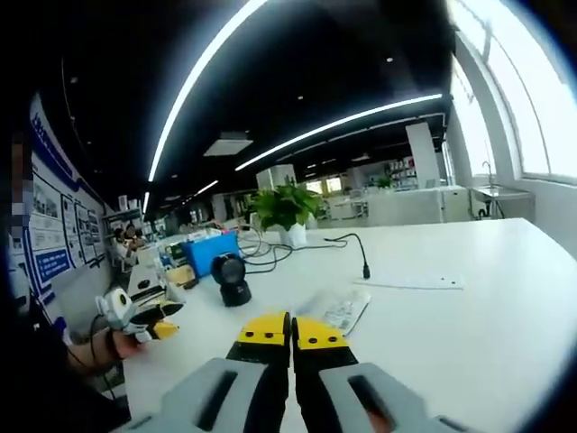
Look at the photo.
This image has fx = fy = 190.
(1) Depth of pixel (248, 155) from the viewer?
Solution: The depth is 497.4 cm.
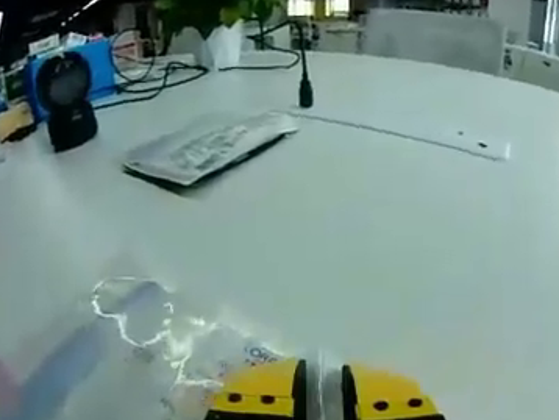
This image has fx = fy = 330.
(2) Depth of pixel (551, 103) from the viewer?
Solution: The depth is 46.8 cm.
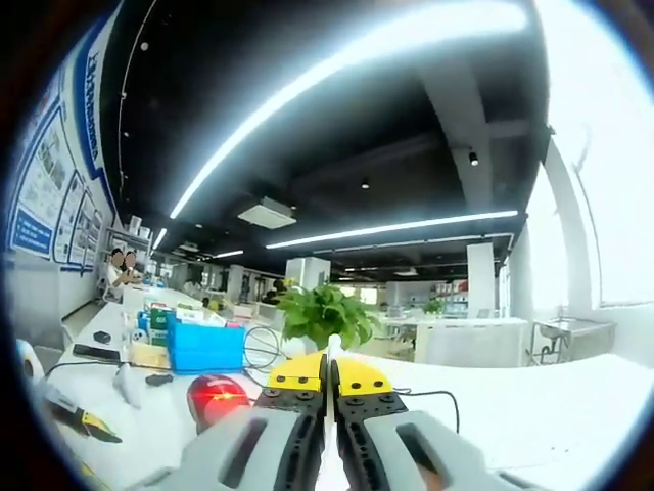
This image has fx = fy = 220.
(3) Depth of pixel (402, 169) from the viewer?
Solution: The depth is 267.7 cm.
